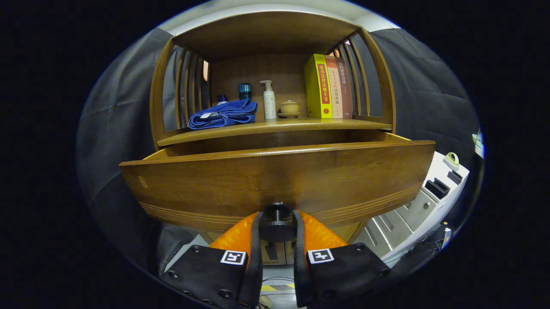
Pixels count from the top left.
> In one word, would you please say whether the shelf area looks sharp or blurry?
Sharp
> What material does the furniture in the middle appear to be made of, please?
Brown wood
> Looking at this photo, is the blue towel @ (223, 113) farther from the camera than the small tan pot @ (289, 107)? Yes or no?
No.
> From where the camera is, is the round dark knob @ (277, 225) the more distant one compared to the counter @ (275, 126)? Yes or no?
No.
> Tell me the distance from the viewpoint to the white pump bottle @ (269, 99). I need it in cm. Number only.
55.6
> Estimate the camera's range to the drawer @ (279, 180). I need it in cm. Number only.
13.8
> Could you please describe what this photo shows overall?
A gripper with black and orange jaws is in front of a piece of brown furniture with a drawer pulled open. Above the drawer, a shelf holds a folded blue item, a white pump bottle, a small lidded pot and some upright books. Dark fabric hangs on either side.
